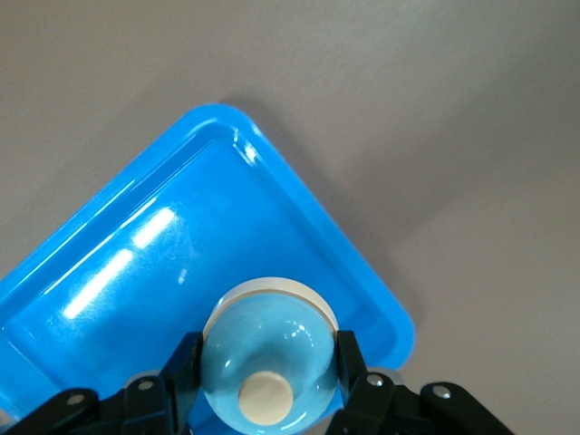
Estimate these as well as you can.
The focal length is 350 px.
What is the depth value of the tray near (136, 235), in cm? 29.6 cm
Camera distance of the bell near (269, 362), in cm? 13.0 cm
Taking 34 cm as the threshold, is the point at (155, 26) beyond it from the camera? no
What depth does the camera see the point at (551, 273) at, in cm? 30.7 cm
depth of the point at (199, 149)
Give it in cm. 28.0 cm
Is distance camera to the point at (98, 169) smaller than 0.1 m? no
